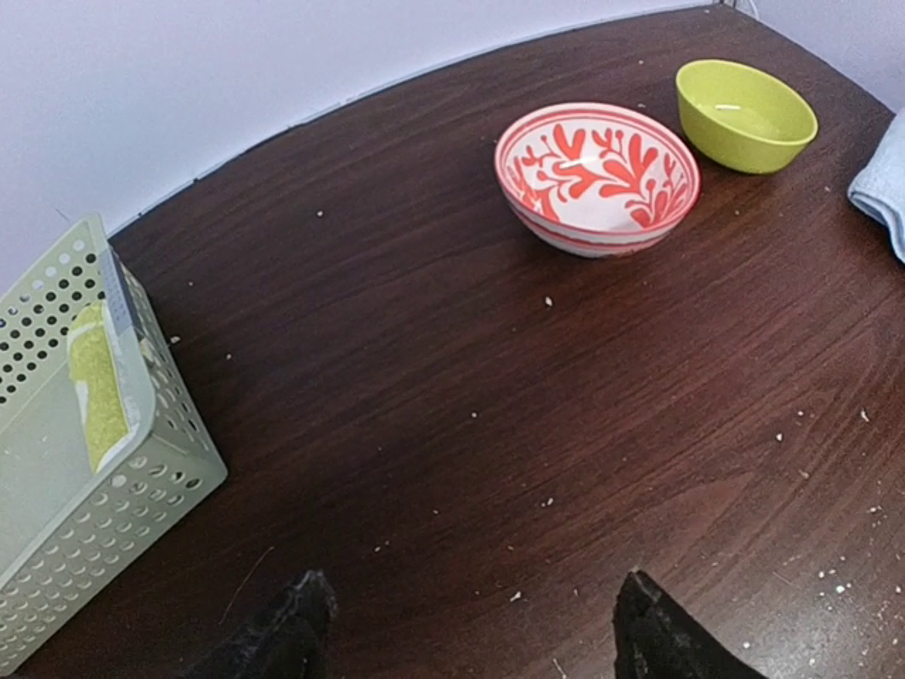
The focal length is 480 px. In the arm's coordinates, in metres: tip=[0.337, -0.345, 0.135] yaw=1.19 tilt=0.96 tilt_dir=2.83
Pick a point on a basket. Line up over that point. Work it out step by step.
Basket: at (77, 524)
Going straight down, the gripper lands at: (494, 603)
Gap right in the picture: about -0.193 m
Gap up in the picture: about 0.010 m
Picture right, in the arm's axes = (cos(yaw), sin(yaw)) = (cos(1.19), sin(1.19)) = (0.372, 0.928)
Picture up, in the arm's axes = (-sin(yaw), cos(yaw)) = (-0.928, 0.372)
Move = gap right * picture right + gap up * picture up = -0.193 * (0.372, 0.928) + 0.010 * (-0.928, 0.372) = (-0.081, -0.175) m
Target = tip + move = (0.337, -0.345) + (-0.081, -0.175) = (0.256, -0.520) m
Length of the move = sqrt((-0.081)^2 + (-0.175)^2) = 0.193 m
Already lined up (within 0.02 m)? 0.193 >= 0.02, so no
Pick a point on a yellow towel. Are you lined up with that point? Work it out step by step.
Yellow towel: at (92, 371)
Going straight down, the gripper lands at: (494, 603)
Gap right in the picture: about -0.226 m
Gap up in the picture: about 0.098 m
Picture right, in the arm's axes = (cos(yaw), sin(yaw)) = (cos(1.19), sin(1.19)) = (0.372, 0.928)
Picture up, in the arm's axes = (-sin(yaw), cos(yaw)) = (-0.928, 0.372)
Move = gap right * picture right + gap up * picture up = -0.226 * (0.372, 0.928) + 0.098 * (-0.928, 0.372) = (-0.175, -0.173) m
Target = tip + move = (0.337, -0.345) + (-0.175, -0.173) = (0.162, -0.518) m
Length of the move = sqrt((-0.175)^2 + (-0.173)^2) = 0.246 m
Lined up (within 0.02 m)? 0.246 >= 0.02, so no
